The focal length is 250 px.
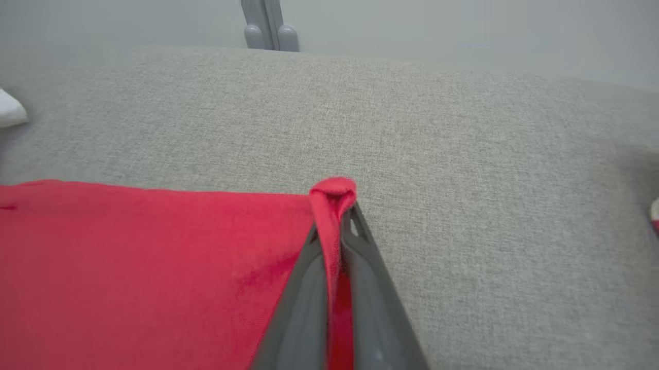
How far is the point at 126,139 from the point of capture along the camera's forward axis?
0.573ft

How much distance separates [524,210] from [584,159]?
7.1 cm

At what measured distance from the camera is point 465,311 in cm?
11.9

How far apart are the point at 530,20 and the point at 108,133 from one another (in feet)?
1.975

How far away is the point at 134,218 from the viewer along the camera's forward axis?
0.408 ft

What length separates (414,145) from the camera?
6.74 inches

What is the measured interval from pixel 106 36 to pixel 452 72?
77.5 centimetres

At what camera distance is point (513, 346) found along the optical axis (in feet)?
0.366

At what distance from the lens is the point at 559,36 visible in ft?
1.392

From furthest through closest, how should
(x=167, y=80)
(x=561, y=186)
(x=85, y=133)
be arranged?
1. (x=167, y=80)
2. (x=85, y=133)
3. (x=561, y=186)

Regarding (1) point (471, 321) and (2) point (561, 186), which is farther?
(2) point (561, 186)

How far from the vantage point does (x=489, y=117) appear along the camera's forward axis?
0.616ft

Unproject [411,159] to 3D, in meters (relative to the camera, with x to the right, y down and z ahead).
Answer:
(0.054, -0.016, 0.165)

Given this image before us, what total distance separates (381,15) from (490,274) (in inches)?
18.85

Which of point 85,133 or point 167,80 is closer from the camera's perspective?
point 85,133

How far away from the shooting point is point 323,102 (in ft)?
0.641

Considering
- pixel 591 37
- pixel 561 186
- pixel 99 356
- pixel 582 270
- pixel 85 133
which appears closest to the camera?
pixel 99 356

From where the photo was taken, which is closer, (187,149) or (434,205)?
(434,205)

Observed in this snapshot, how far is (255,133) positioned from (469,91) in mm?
173

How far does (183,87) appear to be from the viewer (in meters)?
0.205

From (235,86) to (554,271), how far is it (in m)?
0.243

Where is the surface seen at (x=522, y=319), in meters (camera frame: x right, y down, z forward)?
(0.092, 0.065, 0.117)

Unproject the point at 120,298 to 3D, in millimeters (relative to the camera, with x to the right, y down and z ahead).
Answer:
(-92, 51, 110)
